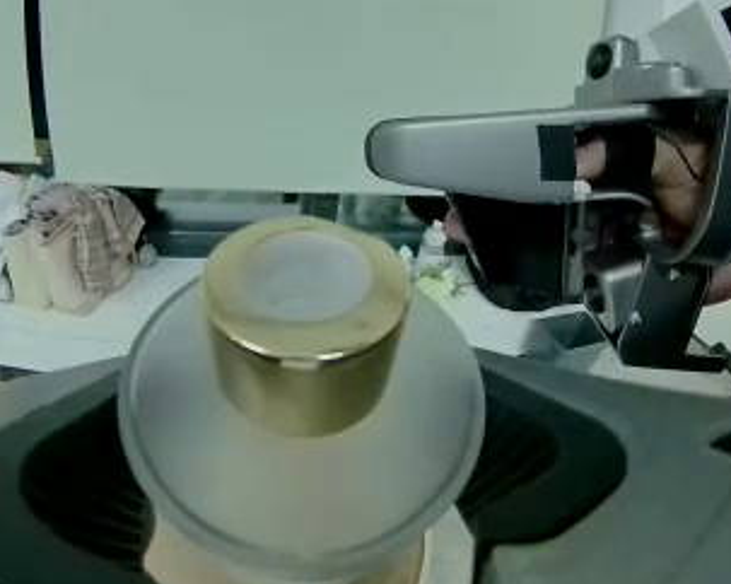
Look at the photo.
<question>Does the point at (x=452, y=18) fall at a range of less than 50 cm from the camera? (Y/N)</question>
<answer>N</answer>
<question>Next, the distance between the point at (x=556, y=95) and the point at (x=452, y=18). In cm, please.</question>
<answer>about 47.6 cm</answer>
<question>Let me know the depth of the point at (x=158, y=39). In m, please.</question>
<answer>about 0.651 m</answer>
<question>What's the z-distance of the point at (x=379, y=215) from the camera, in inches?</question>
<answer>about 63.4 in</answer>
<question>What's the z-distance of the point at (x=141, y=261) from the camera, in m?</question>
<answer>about 1.044 m</answer>
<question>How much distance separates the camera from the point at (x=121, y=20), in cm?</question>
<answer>about 59.2 cm</answer>
